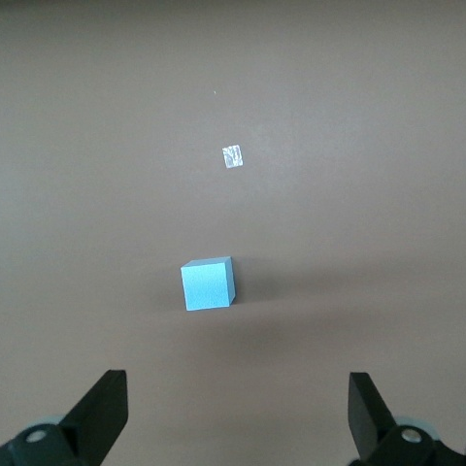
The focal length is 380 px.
Measured at the fingertips, my distance to the blue block at (207, 277) is 334mm.
